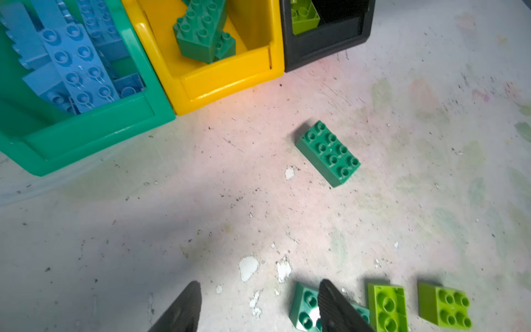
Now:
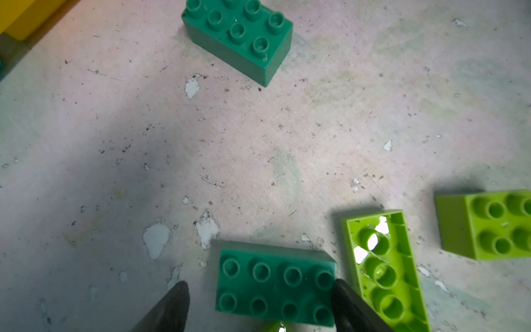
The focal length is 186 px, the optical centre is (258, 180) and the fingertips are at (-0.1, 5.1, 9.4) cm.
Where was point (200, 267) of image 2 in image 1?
[275, 294]
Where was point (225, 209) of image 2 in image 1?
[297, 258]
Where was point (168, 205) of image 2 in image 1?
[261, 245]
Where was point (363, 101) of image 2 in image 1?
[386, 214]
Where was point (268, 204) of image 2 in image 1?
[324, 262]
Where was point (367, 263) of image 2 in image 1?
[379, 315]
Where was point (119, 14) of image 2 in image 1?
[251, 111]
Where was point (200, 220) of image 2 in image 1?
[280, 261]
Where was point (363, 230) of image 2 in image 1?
[380, 293]
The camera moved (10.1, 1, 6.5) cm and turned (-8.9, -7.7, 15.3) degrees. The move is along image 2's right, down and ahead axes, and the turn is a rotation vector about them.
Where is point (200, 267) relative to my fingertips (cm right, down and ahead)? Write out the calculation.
Same point in image 1: (275, 294)
Lens distortion: small
Without the rotation = (275, 294) rotated by (8.9, 7.7, -15.3) degrees = (323, 249)
Parallax in x = 323 - 200 = 123 px
Pixels from centre = 323 - 258 = 65 px
Depth = (focal length * move right - pixels from centre * move ahead) / parallax = (186 * 10.1 - 65 * 6.5) / 123 = (1878.6 - 422.5) / 123 = 1456.1 / 123 = 11.8 cm
Right of the camera: about -3.7 cm
Down from the camera: about 5.1 cm
Offset = (right, down, depth) - fingertips = (-3.7, 5.1, 11.8) - (-0.1, 5.1, 9.4) = (-3.6, 0.0, 2.4) cm
Would the fingertips close on that exact spot? no
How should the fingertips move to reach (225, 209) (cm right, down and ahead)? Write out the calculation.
Same point in image 1: (297, 258)
Lens distortion: small
Without the rotation = (297, 258) rotated by (8.9, 7.7, -15.3) degrees = (337, 213)
Parallax in x = 337 - 225 = 112 px
Pixels from centre = 337 - 258 = 79 px
Depth = (focal length * move right - pixels from centre * move ahead) / parallax = (186 * 10.1 - 79 * 6.5) / 112 = (1878.6 - 513.5) / 112 = 1365.1 / 112 = 12.2 cm
Right of the camera: about -2.2 cm
Down from the camera: about 1.7 cm
Offset = (right, down, depth) - fingertips = (-2.2, 1.7, 12.2) - (-0.1, 5.1, 9.4) = (-2.1, -3.4, 2.8) cm
Would the fingertips close on that exact spot? no
